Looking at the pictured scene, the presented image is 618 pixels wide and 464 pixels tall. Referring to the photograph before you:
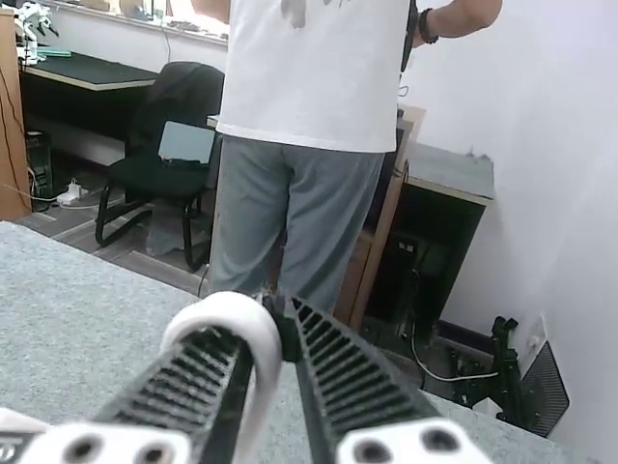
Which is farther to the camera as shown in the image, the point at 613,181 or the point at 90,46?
the point at 90,46

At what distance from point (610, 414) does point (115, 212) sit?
1.898m

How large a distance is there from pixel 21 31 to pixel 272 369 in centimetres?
230.2

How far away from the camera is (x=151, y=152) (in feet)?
6.268

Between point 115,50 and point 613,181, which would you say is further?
point 115,50

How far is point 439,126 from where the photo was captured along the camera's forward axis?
5.122 feet

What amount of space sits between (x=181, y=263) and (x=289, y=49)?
1.303 m

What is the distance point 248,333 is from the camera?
11.2 centimetres

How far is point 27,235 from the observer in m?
0.719

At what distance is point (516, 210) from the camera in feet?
4.865

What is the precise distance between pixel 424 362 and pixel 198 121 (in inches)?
50.38

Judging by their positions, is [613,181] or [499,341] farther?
[499,341]

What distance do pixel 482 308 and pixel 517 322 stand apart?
0.120m

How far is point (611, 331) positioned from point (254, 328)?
1.125 metres

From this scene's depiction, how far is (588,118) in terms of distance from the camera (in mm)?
1312

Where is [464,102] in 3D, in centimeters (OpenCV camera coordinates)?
(55.6, -42.4, 150.6)

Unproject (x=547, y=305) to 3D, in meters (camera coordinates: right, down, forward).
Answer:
(0.760, 0.246, 1.368)

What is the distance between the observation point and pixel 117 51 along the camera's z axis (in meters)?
2.104

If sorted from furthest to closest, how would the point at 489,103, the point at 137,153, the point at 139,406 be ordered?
1. the point at 137,153
2. the point at 489,103
3. the point at 139,406

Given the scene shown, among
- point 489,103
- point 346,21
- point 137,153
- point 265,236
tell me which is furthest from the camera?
point 137,153

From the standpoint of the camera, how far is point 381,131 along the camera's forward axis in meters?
0.815

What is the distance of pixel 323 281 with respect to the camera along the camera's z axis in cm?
95.4

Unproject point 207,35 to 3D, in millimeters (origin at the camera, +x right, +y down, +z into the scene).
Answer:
(-407, -815, 1871)
